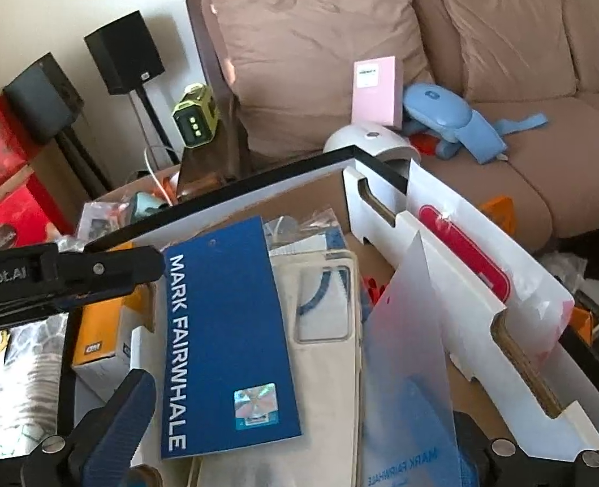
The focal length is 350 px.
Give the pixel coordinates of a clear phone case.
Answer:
[327,411]

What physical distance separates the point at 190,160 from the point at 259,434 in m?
0.53

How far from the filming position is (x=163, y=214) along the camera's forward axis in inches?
11.89

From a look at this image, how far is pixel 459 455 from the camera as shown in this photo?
67 millimetres

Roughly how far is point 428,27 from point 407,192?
34.82 inches

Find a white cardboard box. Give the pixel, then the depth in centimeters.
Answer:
(457, 287), 16.0 centimeters

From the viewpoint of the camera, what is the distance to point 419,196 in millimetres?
243

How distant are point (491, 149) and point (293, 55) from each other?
50.0 cm

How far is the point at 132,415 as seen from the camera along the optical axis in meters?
0.08

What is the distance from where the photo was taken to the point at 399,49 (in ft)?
2.54

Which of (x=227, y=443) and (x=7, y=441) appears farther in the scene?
(x=7, y=441)

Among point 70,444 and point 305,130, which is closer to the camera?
point 70,444

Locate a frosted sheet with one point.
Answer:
(406, 411)

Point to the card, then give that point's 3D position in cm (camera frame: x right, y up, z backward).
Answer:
[225, 349], at (-3.7, -5.3, -16.6)

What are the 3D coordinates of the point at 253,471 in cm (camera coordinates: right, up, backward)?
(-1.9, -9.9, -12.7)

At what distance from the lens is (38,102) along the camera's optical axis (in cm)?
67.7

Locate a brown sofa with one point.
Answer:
(570,128)

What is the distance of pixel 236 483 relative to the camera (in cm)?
12.4

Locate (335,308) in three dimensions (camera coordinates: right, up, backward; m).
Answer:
(0.020, -0.035, -0.188)

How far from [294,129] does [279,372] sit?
2.374 feet

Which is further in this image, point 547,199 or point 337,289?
point 547,199

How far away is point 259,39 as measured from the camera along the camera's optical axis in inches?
29.68
